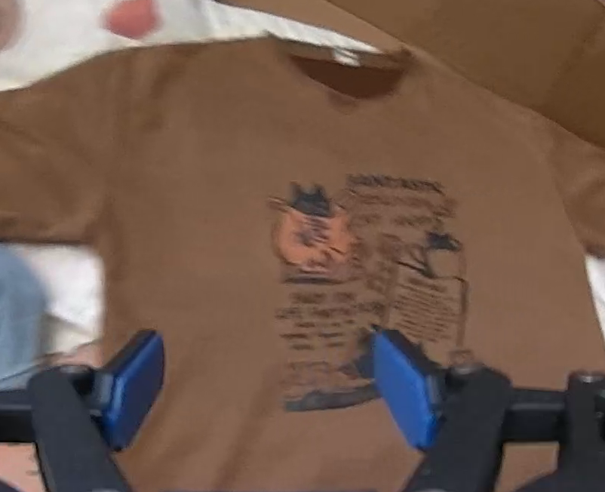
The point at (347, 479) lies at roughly 429 millimetres from the camera.
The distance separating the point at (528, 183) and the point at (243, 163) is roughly 357 millimetres.
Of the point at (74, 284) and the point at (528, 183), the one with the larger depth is the point at (528, 183).
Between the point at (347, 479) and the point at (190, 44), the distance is 481 millimetres.
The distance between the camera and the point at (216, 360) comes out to 448 millimetres.
